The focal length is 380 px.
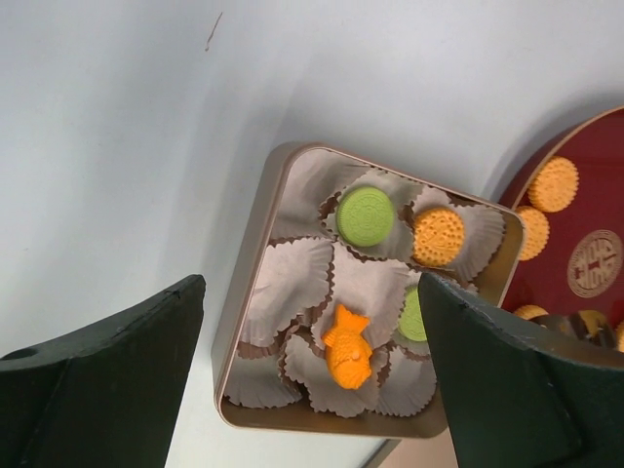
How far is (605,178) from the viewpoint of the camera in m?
0.351

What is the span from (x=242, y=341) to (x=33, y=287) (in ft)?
0.440

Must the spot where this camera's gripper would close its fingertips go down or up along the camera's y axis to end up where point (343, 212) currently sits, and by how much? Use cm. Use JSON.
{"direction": "up", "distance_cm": 3.5}

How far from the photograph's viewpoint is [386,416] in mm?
301

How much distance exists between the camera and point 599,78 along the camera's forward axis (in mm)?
326

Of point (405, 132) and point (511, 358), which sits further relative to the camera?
point (405, 132)

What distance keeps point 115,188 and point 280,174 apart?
10.8 centimetres

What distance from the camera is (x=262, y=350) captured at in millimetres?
270

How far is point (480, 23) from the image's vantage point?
28.2 cm

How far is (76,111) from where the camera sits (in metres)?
0.219

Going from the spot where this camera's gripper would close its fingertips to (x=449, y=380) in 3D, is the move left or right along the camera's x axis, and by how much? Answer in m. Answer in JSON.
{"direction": "right", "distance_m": 0.043}

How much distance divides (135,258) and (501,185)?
29.2cm

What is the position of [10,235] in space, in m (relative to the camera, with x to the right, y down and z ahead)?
(-0.181, -0.001, 0.224)

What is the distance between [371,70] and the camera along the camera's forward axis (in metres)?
0.267

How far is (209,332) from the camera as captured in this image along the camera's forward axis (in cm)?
27.5

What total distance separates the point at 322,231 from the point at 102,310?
0.508 ft

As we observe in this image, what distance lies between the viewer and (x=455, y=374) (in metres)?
0.112

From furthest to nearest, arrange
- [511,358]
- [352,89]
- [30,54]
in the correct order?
[352,89] > [30,54] > [511,358]

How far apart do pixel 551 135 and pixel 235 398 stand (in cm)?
33.2

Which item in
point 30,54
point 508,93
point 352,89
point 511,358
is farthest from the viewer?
point 508,93

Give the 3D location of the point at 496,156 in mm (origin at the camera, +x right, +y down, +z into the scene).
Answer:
(151, -67, 314)

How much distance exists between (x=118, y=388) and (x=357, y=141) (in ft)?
0.753

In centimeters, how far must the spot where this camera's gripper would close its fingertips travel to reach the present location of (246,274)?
8.9

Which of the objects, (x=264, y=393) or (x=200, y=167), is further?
(x=264, y=393)

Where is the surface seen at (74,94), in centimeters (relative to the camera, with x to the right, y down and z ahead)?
(-13.9, -8.2, 21.7)

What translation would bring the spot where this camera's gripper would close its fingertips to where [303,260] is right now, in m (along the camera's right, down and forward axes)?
(-0.006, 0.000, 0.127)

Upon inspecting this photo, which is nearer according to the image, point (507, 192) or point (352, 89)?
point (352, 89)
